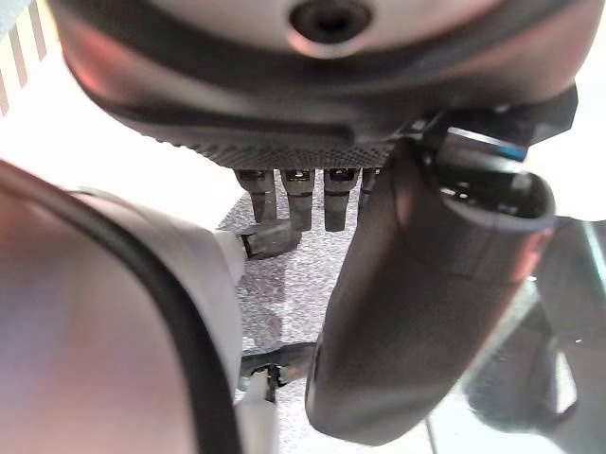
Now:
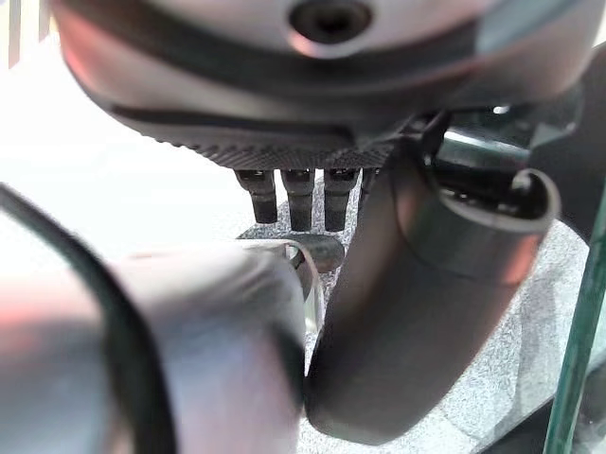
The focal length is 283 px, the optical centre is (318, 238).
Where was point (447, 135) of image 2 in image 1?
moved
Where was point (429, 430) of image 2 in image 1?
hidden
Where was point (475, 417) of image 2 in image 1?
hidden
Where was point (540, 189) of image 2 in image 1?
on the gripper
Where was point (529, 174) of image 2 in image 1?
on the gripper
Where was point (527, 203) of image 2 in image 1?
on the gripper
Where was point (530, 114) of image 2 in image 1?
on the gripper
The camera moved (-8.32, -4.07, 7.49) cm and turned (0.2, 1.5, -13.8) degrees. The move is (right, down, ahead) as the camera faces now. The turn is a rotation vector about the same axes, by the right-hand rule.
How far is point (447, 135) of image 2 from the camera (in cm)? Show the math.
Match in image 1: it moved, so can't triangulate
Estimated depth ≈ 5.7 cm
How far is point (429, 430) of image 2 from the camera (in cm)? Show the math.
Match in image 1: hidden, so can't triangulate
Estimated depth ≈ 56.6 cm
